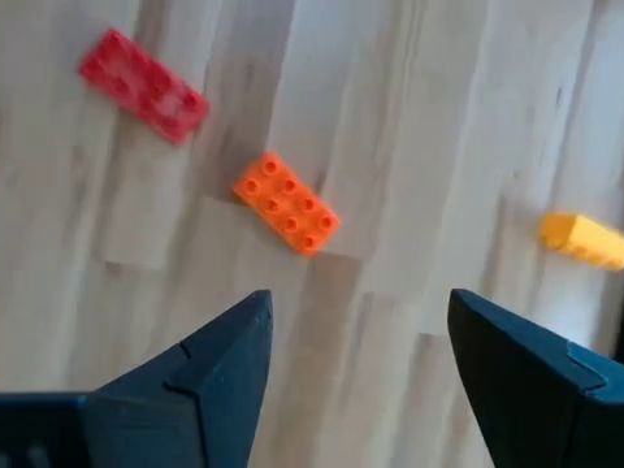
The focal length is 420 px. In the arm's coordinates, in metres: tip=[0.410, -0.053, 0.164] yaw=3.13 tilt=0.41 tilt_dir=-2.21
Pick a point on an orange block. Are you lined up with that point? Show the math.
Orange block: at (269, 187)
Where the gripper would land: (275, 256)
Error right in the image ≈ -0.005 m
Error up in the image ≈ 0.043 m
Image right, in the arm's axes = (cos(yaw), sin(yaw)) = (cos(3.13), sin(3.13)) = (-1.000, 0.012)
Image up, in the arm's axes = (-sin(yaw), cos(yaw)) = (-0.012, -1.000)
Move = error right × image right + error up × image up = -0.005 × (-1.000, 0.012) + 0.043 × (-0.012, -1.000) = (0.004, -0.043) m
New position = tip + move = (0.410, -0.053) + (0.004, -0.043) = (0.414, -0.096) m
Distance to move = √(0.004² + (-0.043)²) = 0.043 m
Lined up (within 0.02 m)? 0.043 ≥ 0.02, so no
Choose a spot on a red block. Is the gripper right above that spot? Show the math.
Red block: at (118, 66)
Where the gripper would land: (275, 256)
Error right in the image ≈ -0.087 m
Error up in the image ≈ 0.107 m
Image right, in the arm's axes = (cos(yaw), sin(yaw)) = (cos(3.13), sin(3.13)) = (-1.000, 0.012)
Image up, in the arm's axes = (-sin(yaw), cos(yaw)) = (-0.012, -1.000)
Move = error right × image right + error up × image up = -0.087 × (-1.000, 0.012) + 0.107 × (-0.012, -1.000) = (0.086, -0.108) m
New position = tip + move = (0.410, -0.053) + (0.086, -0.108) = (0.496, -0.161) m
Distance to move = √(0.086² + (-0.108)²) = 0.138 m
Lined up (within 0.02 m)? 0.138 ≥ 0.02, so no
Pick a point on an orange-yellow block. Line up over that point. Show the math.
Orange-yellow block: at (572, 234)
Where the gripper would land: (275, 256)
Error right in the image ≈ 0.210 m
Error up in the image ≈ 0.013 m
Image right, in the arm's axes = (cos(yaw), sin(yaw)) = (cos(3.13), sin(3.13)) = (-1.000, 0.012)
Image up, in the arm's axes = (-sin(yaw), cos(yaw)) = (-0.012, -1.000)
Move = error right × image right + error up × image up = 0.210 × (-1.000, 0.012) + 0.013 × (-0.012, -1.000) = (-0.210, -0.010) m
New position = tip + move = (0.410, -0.053) + (-0.210, -0.010) = (0.200, -0.063) m
Distance to move = √((-0.210)² + (-0.010)²) = 0.210 m
Lined up to begin with (within 0.02 m)? 0.210 ≥ 0.02, so no
